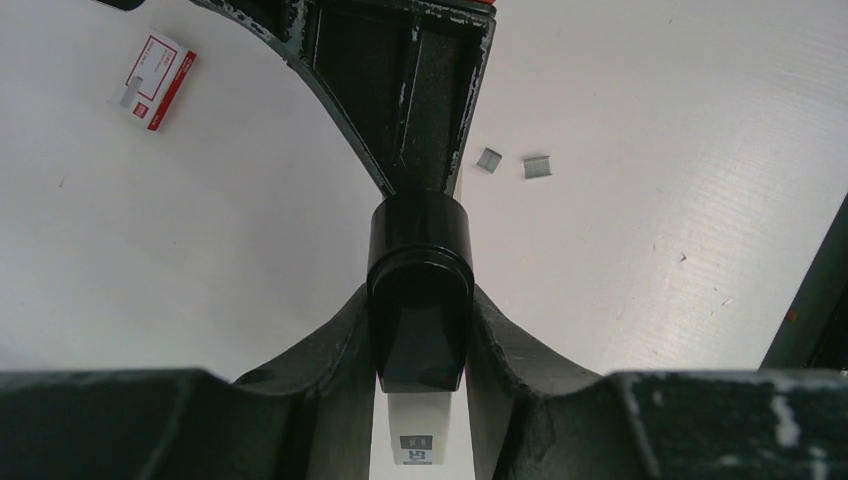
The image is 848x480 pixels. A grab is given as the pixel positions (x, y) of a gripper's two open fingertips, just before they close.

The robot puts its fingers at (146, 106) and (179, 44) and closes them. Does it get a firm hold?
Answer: No

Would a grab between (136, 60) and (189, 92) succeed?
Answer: Yes

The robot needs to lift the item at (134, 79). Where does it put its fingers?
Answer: [[117, 66], [201, 94]]

